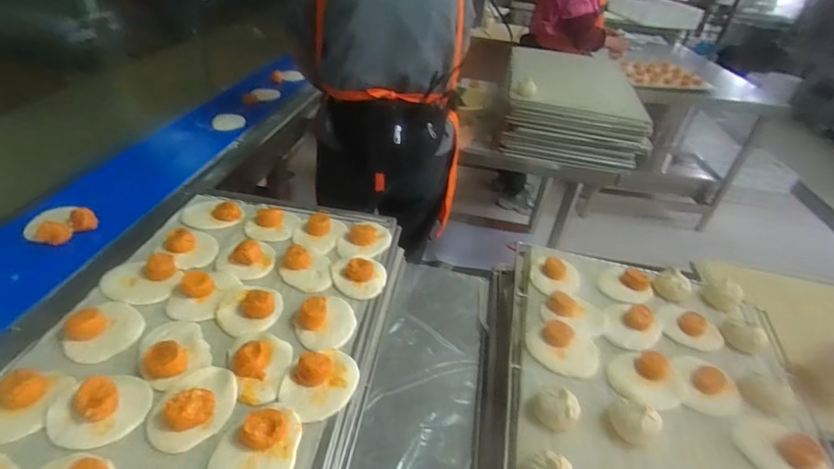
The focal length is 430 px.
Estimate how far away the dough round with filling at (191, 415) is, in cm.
49.7
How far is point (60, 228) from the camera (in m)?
0.754
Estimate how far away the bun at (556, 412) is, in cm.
53.5
